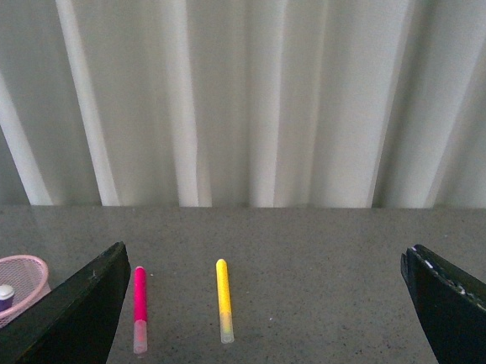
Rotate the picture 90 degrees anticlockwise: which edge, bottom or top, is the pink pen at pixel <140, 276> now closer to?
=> bottom
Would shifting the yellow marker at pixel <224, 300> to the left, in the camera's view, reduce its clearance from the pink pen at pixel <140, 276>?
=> yes
